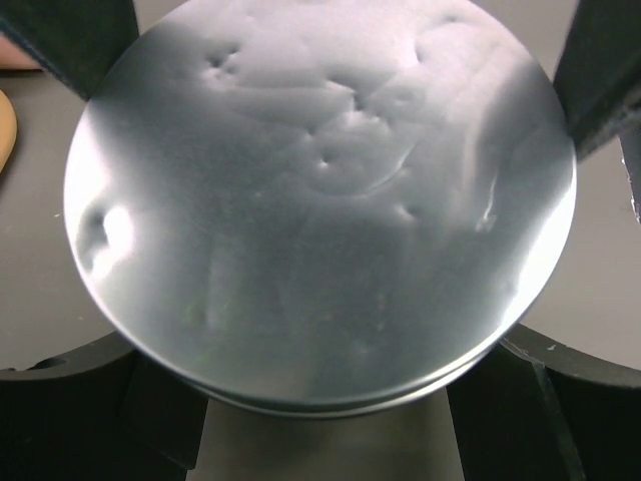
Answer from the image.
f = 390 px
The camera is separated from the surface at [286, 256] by 6.1 cm.
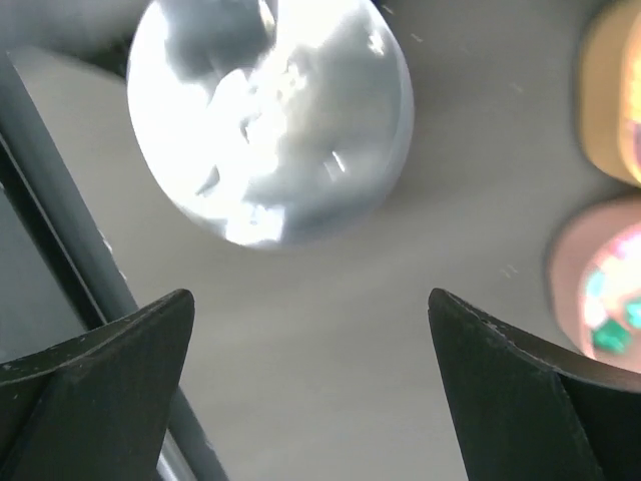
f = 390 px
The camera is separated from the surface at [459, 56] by 20.3 cm.
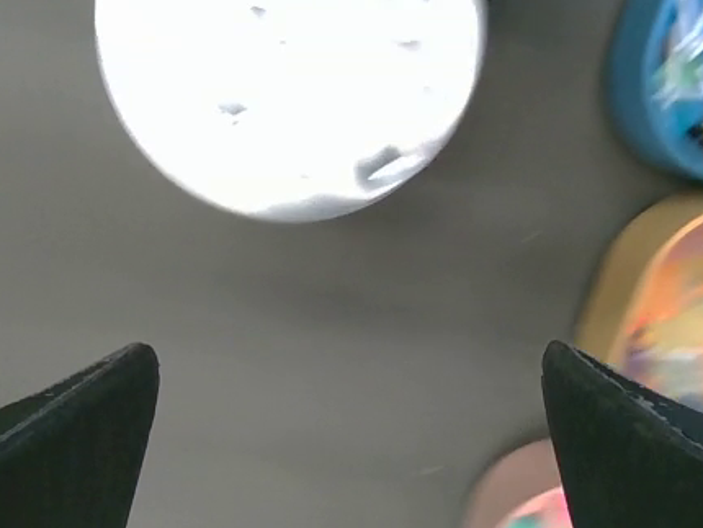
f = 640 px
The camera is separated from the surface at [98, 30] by 14.1 cm.
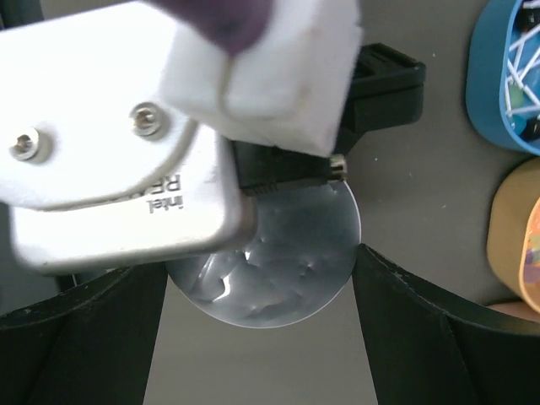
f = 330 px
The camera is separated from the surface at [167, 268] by 13.9 cm.
